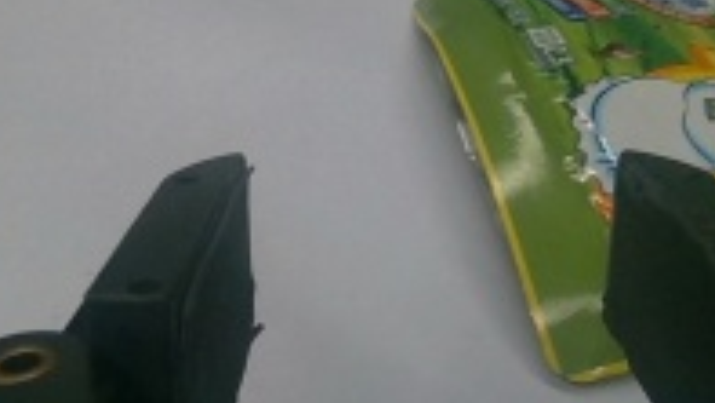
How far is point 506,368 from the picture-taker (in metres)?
0.172

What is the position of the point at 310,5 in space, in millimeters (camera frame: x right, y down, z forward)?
(-16, -66, 262)

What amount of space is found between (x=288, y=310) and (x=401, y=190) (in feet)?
0.149

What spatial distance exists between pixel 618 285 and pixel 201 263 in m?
0.051

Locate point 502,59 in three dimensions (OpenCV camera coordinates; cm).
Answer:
(3.8, -3.7, 20.5)

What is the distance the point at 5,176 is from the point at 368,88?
10.4cm

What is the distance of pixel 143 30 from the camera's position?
254 mm

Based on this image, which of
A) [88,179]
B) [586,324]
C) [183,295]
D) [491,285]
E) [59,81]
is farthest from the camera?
[59,81]

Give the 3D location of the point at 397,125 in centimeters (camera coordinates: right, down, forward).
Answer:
(1.1, -2.2, 22.3)

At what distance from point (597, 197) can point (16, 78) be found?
0.174 metres

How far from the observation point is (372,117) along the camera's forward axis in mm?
225

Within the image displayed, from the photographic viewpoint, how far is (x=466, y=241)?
195 millimetres

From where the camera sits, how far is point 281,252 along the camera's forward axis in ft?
0.639

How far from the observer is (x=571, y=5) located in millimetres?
221

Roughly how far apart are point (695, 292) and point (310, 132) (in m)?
0.153

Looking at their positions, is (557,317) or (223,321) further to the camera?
(557,317)

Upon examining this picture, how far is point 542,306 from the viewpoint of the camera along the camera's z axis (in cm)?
16.8

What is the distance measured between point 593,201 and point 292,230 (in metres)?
0.073

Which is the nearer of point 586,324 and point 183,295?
point 183,295

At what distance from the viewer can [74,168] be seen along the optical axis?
0.215 m

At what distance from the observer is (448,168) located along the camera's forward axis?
0.212 meters

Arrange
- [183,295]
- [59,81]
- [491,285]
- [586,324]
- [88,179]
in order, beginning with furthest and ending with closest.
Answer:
1. [59,81]
2. [88,179]
3. [491,285]
4. [586,324]
5. [183,295]

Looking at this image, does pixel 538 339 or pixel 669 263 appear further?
pixel 538 339
